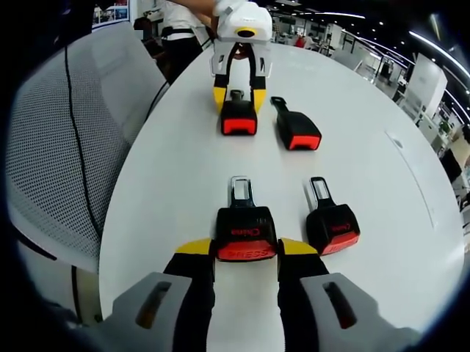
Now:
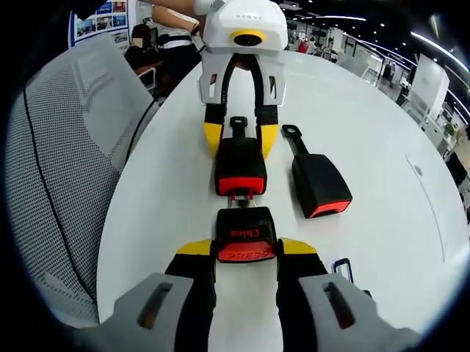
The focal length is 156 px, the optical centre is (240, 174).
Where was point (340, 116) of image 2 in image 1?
[323, 95]
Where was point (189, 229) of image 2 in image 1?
[199, 155]
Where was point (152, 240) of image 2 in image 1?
[168, 165]
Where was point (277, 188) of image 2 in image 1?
[266, 135]
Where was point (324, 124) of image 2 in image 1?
[307, 99]
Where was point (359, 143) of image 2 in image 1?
[338, 114]
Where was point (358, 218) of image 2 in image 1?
[333, 159]
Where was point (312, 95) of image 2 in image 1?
[300, 79]
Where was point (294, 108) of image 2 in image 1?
[282, 88]
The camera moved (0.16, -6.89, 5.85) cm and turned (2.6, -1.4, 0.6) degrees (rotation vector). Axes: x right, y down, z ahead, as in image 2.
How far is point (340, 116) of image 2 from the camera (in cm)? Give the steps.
Match in image 1: (323, 95)
Lens distortion: too large to triangulate
Depth: about 29.2 cm
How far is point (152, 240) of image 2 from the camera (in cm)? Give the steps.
Match in image 1: (168, 165)
Lens distortion: too large to triangulate
Depth: about 12.9 cm
